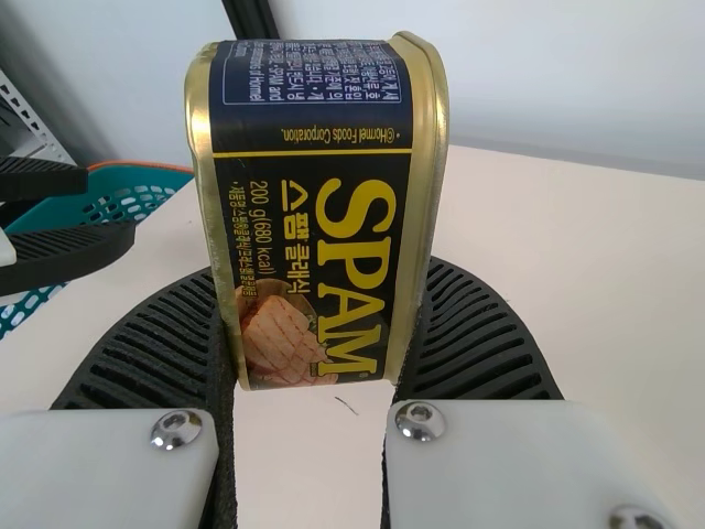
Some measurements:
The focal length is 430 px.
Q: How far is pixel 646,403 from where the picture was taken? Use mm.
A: 268
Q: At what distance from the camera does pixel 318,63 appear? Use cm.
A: 7.9
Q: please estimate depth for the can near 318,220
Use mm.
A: 84
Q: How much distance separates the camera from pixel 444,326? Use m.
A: 0.091
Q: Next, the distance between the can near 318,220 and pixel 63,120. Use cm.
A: 125.2
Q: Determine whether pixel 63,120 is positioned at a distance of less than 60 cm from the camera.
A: no
